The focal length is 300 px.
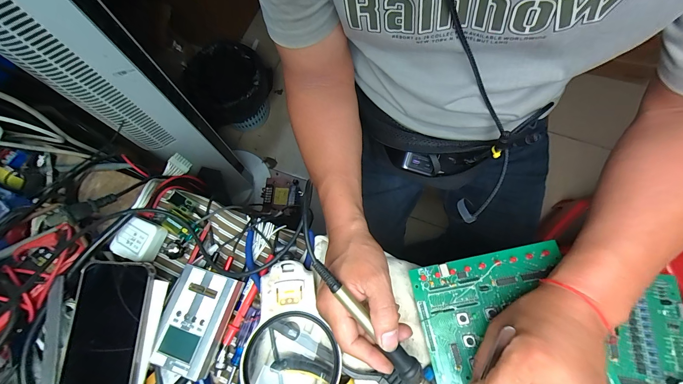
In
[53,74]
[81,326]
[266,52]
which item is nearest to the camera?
[81,326]

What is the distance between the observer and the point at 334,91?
15.02 inches

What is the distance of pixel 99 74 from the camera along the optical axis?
0.486 metres

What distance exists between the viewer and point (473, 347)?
0.310 meters

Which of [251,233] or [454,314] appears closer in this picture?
[454,314]

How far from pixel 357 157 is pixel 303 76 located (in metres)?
0.120

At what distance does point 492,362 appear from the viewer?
0.246 m

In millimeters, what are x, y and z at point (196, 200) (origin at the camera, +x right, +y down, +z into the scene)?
(-197, 11, 411)

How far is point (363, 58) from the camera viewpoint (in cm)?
41.8

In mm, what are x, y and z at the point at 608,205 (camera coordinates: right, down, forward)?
(248, 12, 280)

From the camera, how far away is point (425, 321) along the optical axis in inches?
12.99

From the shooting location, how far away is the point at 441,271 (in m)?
0.341

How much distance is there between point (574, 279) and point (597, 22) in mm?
214

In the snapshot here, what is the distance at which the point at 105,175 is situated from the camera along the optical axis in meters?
0.419

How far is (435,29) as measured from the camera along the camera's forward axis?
27.9 centimetres

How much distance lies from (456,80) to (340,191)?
0.595 feet

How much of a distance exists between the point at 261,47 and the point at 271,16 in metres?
1.119

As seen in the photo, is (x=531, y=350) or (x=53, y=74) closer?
(x=531, y=350)

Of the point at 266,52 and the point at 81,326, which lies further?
the point at 266,52

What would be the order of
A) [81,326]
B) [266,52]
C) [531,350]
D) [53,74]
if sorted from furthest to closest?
1. [266,52]
2. [53,74]
3. [81,326]
4. [531,350]

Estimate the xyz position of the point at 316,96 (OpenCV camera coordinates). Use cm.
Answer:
(-3.1, -12.0, 37.8)

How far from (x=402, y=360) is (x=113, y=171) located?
43.8cm

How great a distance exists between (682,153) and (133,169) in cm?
61.1
